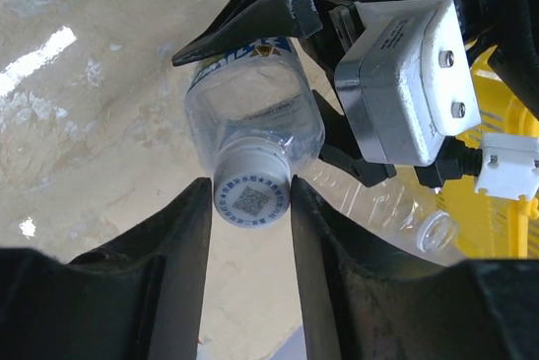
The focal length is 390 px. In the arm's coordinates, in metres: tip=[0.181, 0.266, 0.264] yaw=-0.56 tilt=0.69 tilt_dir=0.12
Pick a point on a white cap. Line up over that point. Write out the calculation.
White cap: pixel (252, 175)
Where the gripper would land: (249, 185)
Offset right in the picture ≈ -0.001 m
Offset up in the picture ≈ 0.007 m
Picture right, in the arm's axes = (cos(yaw), sin(yaw)) = (cos(-0.56), sin(-0.56)) = (0.847, -0.531)
Picture up, in the arm's axes = (-sin(yaw), cos(yaw)) = (0.531, 0.847)
Move = offset right × picture right + offset up × picture up = -0.001 × (0.847, -0.531) + 0.007 × (0.531, 0.847) = (0.003, 0.006) m
Goal = tip + move = (0.181, 0.266) + (0.003, 0.006) = (0.184, 0.272) m
Distance to move = √(0.003² + 0.006²) = 0.007 m
Lined up to begin with (within 0.02 m)? 0.007 < 0.02, so yes
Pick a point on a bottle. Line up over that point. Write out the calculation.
Bottle: pixel (252, 113)
Where the gripper would land: (249, 185)
Offset right in the picture ≈ 0.023 m
Offset up in the picture ≈ 0.012 m
Picture right, in the arm's axes = (cos(yaw), sin(yaw)) = (cos(-0.56), sin(-0.56)) = (0.847, -0.531)
Picture up, in the arm's axes = (-sin(yaw), cos(yaw)) = (0.531, 0.847)
Move = offset right × picture right + offset up × picture up = 0.023 × (0.847, -0.531) + 0.012 × (0.531, 0.847) = (0.026, -0.002) m
Goal = tip + move = (0.181, 0.266) + (0.026, -0.002) = (0.207, 0.264) m
Distance to move = √(0.026² + (-0.002)²) = 0.026 m
Lined up to begin with (within 0.02 m)? 0.026 ≥ 0.02, so no
